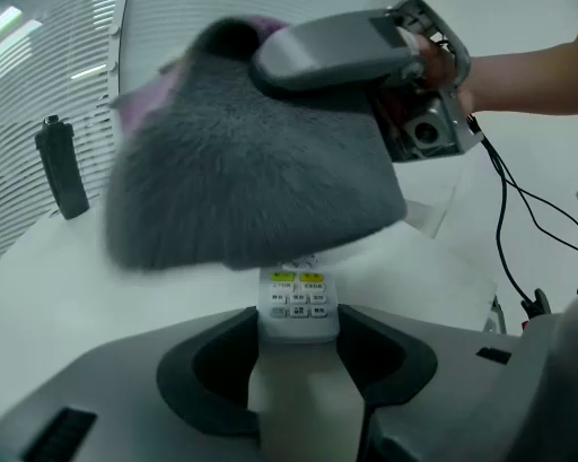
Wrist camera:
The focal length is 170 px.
As far as I can tell, the surface at (411,170) is sixty-two centimetres from the camera.
Along the camera's viewing axis, the surface at (436,227) is fifty-five centimetres out.
From the camera's viewpoint, the closer of the surface at (185,295) and the surface at (271,378) is the surface at (271,378).
From the lens, the white remote control seen at (297,302) is about seven centimetres away.
The estimated depth of the surface at (211,290) from the camera is twelve centimetres.
